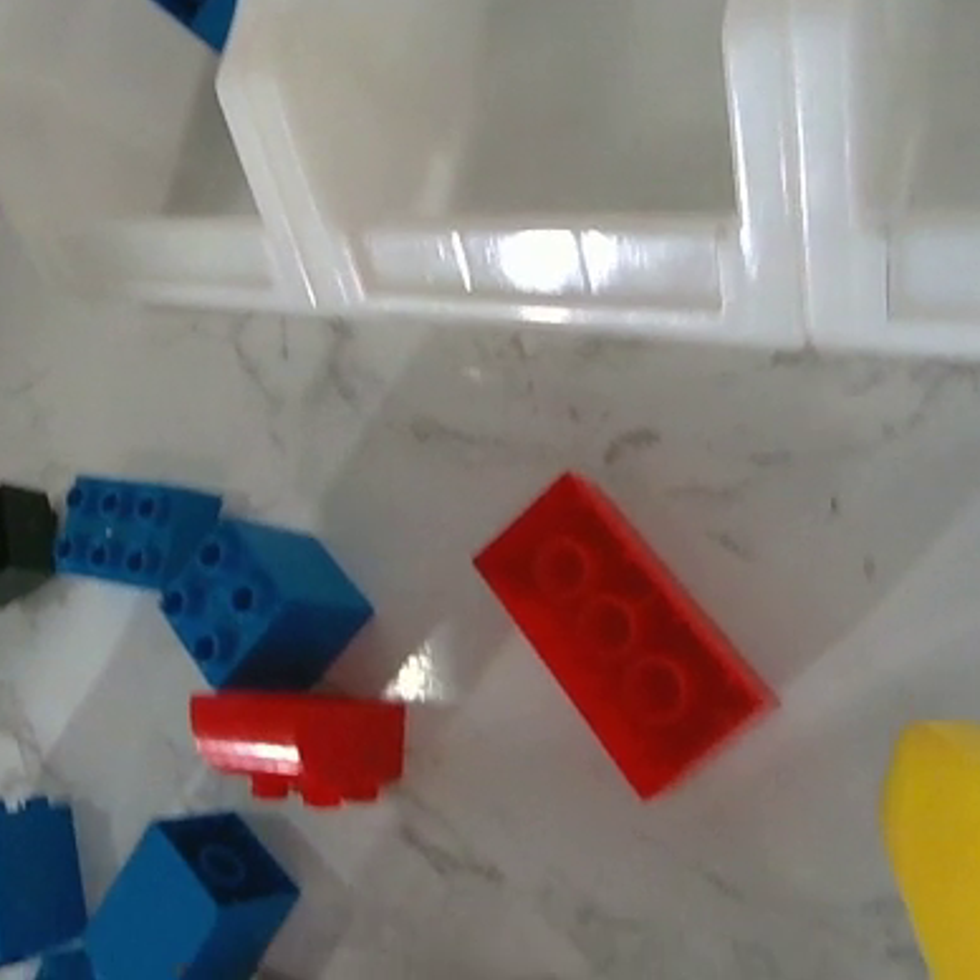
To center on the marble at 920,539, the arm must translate right.
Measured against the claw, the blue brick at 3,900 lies left.
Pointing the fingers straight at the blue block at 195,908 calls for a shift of 0.05 m to the left and 0.14 m down.
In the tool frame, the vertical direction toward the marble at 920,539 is down.
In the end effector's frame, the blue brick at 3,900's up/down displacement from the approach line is 0.18 m down.
